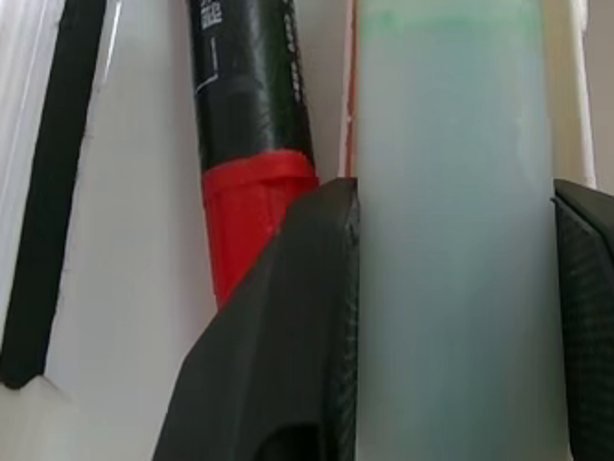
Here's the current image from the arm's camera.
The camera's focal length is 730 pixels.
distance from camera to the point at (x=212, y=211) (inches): 4.6
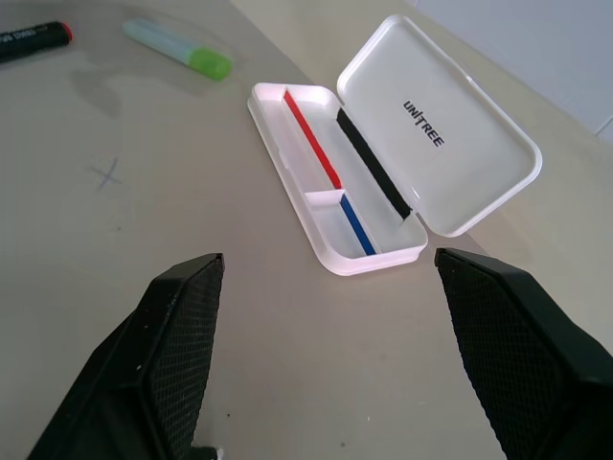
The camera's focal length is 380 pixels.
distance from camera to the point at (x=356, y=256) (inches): 10.9
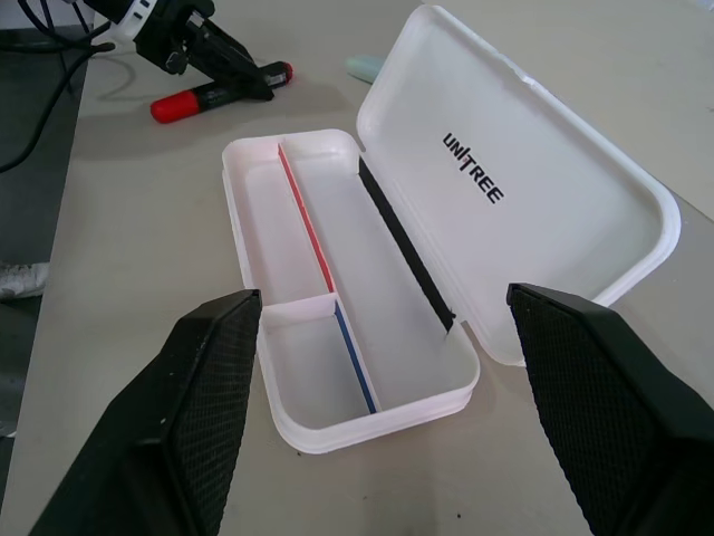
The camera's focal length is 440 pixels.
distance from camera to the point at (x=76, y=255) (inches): 9.2
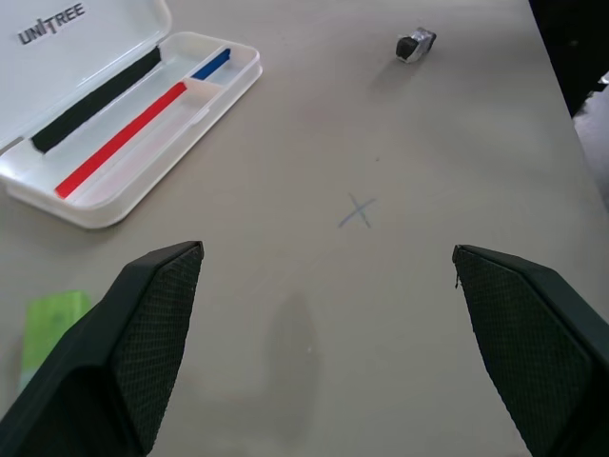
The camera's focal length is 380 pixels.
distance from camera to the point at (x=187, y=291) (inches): 3.6
